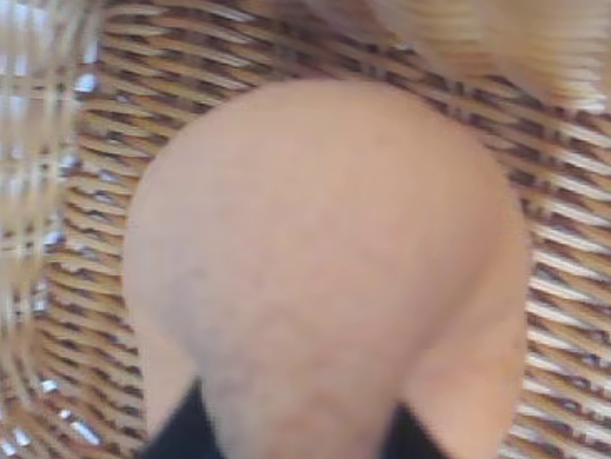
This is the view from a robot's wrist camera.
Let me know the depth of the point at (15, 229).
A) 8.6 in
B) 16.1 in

A

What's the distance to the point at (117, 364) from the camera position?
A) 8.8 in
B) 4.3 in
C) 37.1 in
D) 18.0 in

A

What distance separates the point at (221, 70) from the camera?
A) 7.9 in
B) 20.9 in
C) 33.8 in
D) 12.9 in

A

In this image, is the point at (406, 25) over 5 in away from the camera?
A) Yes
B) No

A

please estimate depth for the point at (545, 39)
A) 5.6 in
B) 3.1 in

A

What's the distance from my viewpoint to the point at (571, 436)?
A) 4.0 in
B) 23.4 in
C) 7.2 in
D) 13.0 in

C

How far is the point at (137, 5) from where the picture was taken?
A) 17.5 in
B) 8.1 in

B

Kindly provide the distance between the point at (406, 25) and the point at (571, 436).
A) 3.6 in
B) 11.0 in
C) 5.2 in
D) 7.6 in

A

